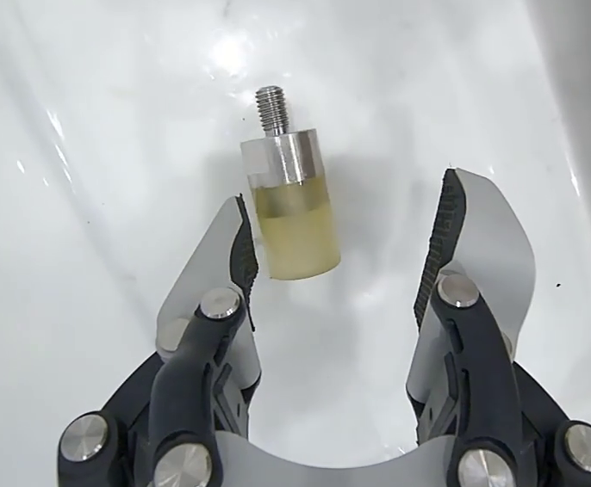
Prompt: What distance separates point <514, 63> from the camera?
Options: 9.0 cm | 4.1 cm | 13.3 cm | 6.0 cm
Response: 13.3 cm

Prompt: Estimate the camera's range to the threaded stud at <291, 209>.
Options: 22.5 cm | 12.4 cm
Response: 12.4 cm

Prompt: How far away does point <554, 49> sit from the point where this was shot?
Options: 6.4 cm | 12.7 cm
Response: 12.7 cm

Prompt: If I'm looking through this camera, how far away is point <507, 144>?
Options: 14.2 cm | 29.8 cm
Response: 14.2 cm

